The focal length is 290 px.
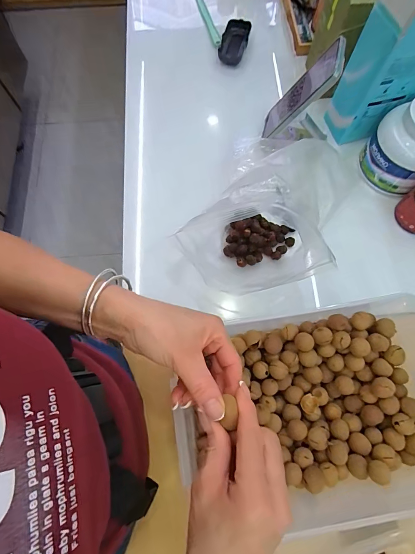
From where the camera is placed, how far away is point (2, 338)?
17.3cm

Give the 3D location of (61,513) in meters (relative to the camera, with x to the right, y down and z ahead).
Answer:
(-0.080, 0.129, 0.161)

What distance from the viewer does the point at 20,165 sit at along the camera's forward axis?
148.9 centimetres

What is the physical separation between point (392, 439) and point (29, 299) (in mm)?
439

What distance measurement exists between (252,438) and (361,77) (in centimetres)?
52.8

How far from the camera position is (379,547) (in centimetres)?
30.5

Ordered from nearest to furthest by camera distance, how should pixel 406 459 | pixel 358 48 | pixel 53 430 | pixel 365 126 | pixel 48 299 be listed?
pixel 53 430 → pixel 48 299 → pixel 406 459 → pixel 358 48 → pixel 365 126

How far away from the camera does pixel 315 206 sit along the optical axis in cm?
47.3

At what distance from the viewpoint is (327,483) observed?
34.1 centimetres

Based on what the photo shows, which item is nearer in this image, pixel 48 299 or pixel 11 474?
pixel 11 474

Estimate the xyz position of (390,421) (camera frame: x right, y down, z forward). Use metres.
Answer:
(0.231, 0.182, 0.372)

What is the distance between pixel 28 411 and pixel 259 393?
30.0 centimetres

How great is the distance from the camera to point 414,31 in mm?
371

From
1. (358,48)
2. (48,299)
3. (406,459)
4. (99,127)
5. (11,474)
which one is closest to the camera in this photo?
(11,474)

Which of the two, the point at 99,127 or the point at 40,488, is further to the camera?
the point at 99,127

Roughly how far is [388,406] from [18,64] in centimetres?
175.7

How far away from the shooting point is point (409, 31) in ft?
1.211

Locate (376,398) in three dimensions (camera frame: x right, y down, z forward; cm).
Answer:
(21.5, 15.5, 37.7)

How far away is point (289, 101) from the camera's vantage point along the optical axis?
1.598 ft

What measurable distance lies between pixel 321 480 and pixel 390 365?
16.4 centimetres

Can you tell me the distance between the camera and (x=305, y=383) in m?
0.407

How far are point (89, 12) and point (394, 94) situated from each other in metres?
2.356
